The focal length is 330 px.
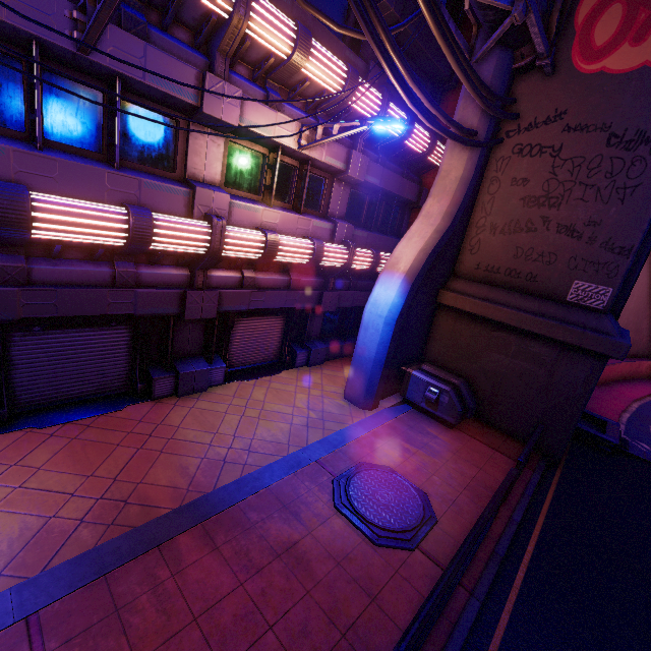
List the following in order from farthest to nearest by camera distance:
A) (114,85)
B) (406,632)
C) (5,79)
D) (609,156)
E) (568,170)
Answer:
(568,170) → (609,156) → (114,85) → (5,79) → (406,632)

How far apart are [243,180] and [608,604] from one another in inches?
476

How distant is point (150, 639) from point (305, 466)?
3.84m

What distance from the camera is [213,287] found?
353 inches

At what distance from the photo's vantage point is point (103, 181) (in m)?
6.25

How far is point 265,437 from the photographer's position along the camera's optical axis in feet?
26.3

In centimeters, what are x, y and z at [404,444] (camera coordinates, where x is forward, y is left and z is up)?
(899, -218, -327)

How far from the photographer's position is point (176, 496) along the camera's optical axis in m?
5.92

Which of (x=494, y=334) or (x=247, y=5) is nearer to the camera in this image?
(x=247, y=5)

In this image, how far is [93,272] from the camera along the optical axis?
6871 millimetres

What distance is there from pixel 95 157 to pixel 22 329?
3.75 meters

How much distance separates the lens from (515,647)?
4.88 meters

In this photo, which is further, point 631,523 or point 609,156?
point 609,156

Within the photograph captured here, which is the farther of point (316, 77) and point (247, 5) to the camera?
point (316, 77)

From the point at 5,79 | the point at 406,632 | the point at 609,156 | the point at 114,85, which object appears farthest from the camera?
the point at 609,156

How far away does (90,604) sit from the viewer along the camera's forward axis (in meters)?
4.17

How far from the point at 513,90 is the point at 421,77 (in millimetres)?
3989

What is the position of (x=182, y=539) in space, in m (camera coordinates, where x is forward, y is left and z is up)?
(5.21, 2.29, -3.43)

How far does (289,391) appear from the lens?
10477mm

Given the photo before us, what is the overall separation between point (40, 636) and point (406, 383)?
9.63 meters

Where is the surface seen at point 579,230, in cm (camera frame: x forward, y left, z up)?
(943, -735, 276)

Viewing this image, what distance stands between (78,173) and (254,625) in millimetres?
7824

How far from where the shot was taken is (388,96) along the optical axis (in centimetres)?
1009
